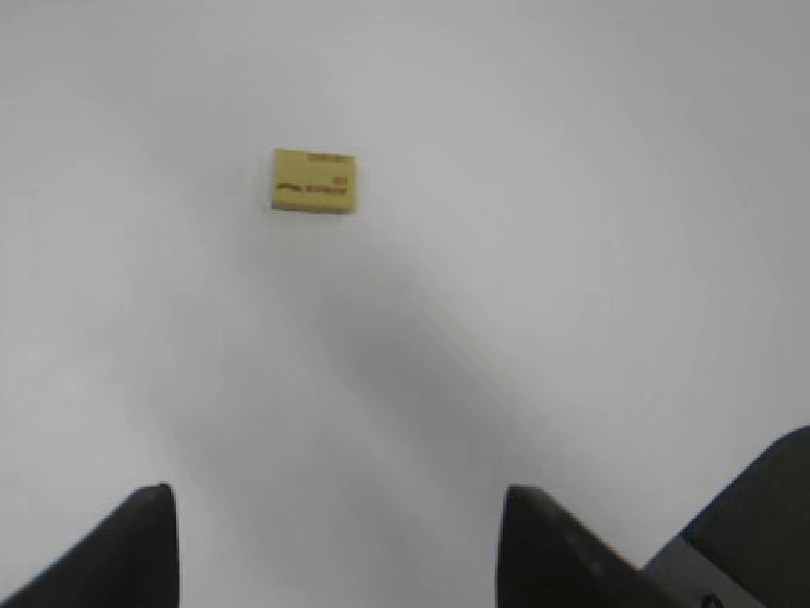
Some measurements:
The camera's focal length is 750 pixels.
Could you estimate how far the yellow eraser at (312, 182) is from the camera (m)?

0.289

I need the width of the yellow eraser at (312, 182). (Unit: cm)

2.2

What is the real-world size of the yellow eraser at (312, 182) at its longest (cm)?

3.1

